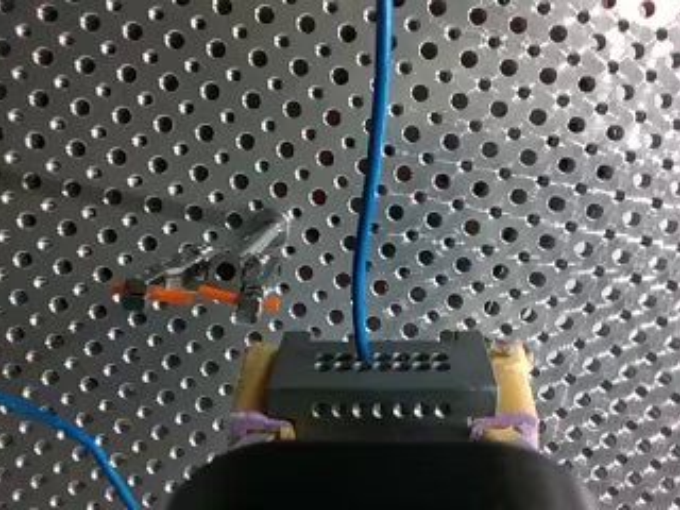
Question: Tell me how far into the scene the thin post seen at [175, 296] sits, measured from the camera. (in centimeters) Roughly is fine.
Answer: 17

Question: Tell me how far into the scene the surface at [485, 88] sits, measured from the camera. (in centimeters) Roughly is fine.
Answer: 32

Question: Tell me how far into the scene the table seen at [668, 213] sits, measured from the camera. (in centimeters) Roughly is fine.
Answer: 31

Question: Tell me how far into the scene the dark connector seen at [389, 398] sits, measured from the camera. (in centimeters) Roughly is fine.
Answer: 10

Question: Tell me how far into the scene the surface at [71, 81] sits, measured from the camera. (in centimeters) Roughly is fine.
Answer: 32

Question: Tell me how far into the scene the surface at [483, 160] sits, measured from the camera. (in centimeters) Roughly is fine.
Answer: 32

